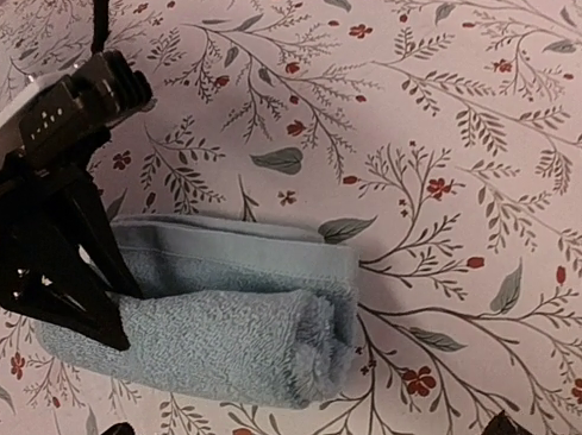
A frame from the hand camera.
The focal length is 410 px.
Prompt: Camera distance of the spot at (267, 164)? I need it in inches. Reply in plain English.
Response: The depth of the spot at (267, 164) is 9.8 inches.

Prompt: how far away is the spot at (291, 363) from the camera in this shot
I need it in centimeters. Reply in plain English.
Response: The depth of the spot at (291, 363) is 15.2 centimeters.

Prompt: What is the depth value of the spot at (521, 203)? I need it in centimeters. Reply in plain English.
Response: Looking through the camera, the spot at (521, 203) is about 20.4 centimeters away.

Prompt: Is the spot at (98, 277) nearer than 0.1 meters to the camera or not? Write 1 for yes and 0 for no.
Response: 0

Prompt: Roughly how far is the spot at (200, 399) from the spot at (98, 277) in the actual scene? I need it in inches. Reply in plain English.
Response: As the crow flies, the spot at (200, 399) to the spot at (98, 277) is 3.3 inches.

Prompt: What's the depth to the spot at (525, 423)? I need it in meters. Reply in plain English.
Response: Measured from the camera, the spot at (525, 423) is 0.158 meters away.

